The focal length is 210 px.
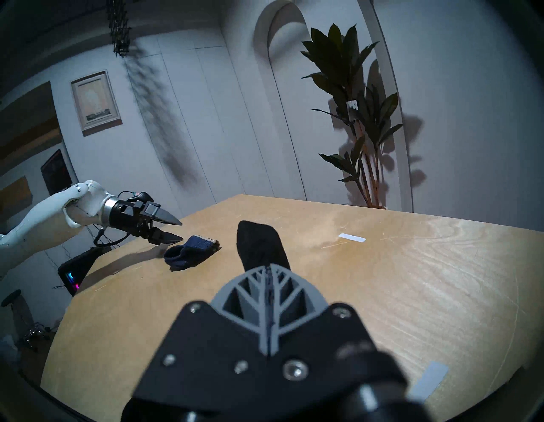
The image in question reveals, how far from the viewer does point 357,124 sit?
1.40 m

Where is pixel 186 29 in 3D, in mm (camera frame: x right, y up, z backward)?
(-960, 2108, -2040)

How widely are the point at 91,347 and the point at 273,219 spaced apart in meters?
0.40

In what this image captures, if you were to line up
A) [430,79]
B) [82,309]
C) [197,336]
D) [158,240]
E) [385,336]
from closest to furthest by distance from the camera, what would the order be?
[197,336] < [385,336] < [82,309] < [158,240] < [430,79]

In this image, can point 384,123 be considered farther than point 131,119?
No

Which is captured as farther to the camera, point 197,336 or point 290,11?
point 290,11

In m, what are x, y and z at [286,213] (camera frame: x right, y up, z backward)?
(0.041, -0.008, -0.493)

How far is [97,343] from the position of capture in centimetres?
23.2

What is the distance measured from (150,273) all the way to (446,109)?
1.74 meters

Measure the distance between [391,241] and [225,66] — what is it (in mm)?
2832

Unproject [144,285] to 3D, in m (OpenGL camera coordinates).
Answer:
(-0.232, -0.140, -0.362)

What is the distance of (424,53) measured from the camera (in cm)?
105.6

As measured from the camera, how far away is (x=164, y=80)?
2030 millimetres

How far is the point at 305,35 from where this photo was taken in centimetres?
169.0

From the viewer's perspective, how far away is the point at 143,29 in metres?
1.79

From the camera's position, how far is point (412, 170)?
1.48 meters

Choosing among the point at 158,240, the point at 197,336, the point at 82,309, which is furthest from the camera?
the point at 158,240

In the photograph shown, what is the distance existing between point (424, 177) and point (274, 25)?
2065 millimetres

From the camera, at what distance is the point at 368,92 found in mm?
1281

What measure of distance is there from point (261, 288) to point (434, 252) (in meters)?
0.23

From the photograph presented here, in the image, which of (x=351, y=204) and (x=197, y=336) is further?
(x=351, y=204)

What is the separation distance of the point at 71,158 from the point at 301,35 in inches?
97.55

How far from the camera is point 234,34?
213.3 cm
